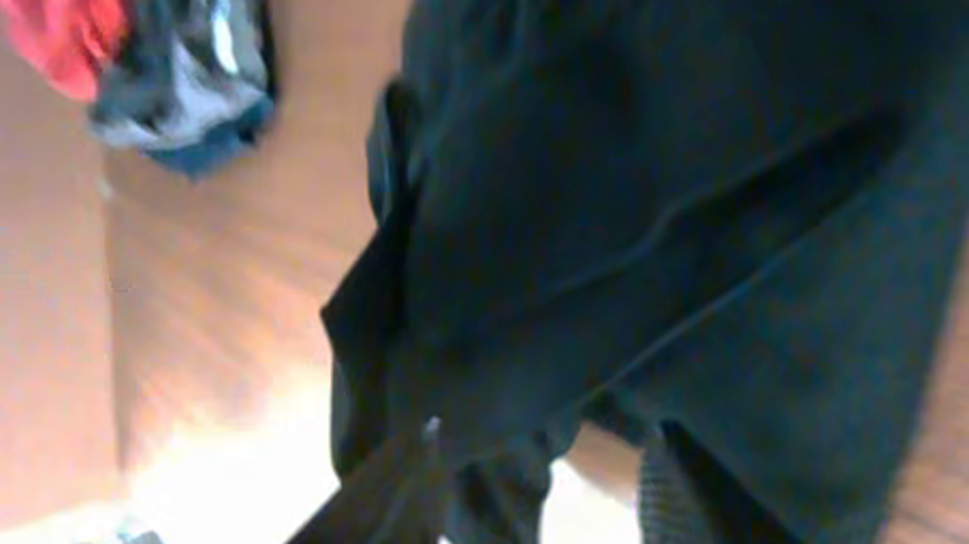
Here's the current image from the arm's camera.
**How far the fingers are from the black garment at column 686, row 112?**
13.8 cm

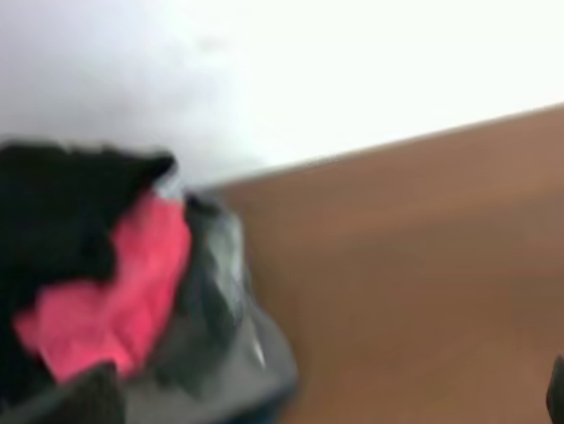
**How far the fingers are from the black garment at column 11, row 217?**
30.1 cm

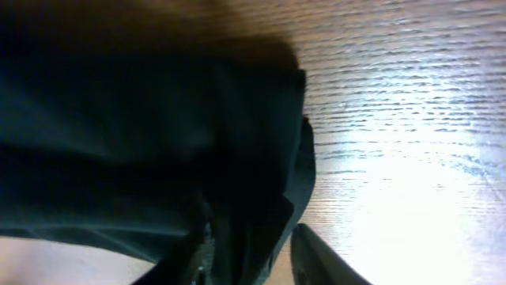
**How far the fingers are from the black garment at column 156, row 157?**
5.5 cm

